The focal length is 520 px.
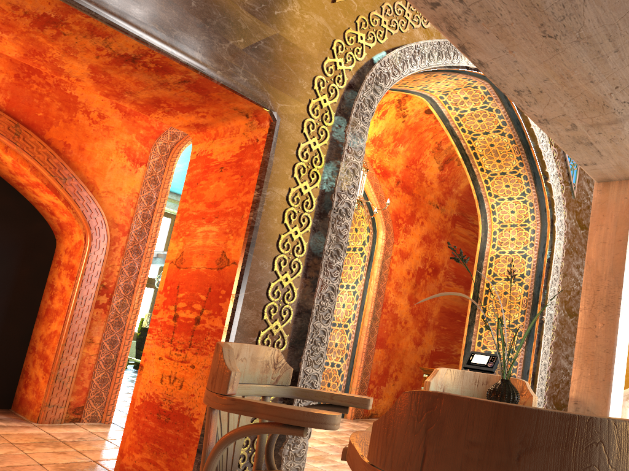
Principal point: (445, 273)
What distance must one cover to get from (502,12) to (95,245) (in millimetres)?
5414

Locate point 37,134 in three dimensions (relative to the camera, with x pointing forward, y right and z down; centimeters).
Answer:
(517, -401, -137)

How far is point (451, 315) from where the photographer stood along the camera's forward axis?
10774mm

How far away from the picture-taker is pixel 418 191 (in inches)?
386

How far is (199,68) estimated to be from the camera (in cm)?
320

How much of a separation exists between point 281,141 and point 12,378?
4.58 m

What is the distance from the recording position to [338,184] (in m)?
3.98

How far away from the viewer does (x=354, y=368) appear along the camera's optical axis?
8705 millimetres

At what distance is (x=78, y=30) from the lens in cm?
291

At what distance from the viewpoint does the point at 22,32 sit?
302 cm

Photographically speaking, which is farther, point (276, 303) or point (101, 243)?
point (101, 243)

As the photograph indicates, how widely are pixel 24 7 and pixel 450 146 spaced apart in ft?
24.4

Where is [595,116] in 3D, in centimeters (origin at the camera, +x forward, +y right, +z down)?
(252, 73, -75)

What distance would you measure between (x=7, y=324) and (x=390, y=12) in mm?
5197

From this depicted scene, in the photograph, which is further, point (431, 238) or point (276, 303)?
point (431, 238)

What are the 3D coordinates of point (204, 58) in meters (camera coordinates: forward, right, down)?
(3.22, -1.48, -1.32)

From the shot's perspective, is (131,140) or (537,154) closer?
(131,140)

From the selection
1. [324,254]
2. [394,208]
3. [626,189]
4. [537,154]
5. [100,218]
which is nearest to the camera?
[626,189]

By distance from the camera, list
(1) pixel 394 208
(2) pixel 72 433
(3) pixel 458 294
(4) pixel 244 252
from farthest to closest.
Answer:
1. (1) pixel 394 208
2. (2) pixel 72 433
3. (4) pixel 244 252
4. (3) pixel 458 294

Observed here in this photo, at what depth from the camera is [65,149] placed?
17.6 ft

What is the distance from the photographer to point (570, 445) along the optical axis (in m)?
0.91

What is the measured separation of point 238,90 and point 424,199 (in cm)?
661

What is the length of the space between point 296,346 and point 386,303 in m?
5.38
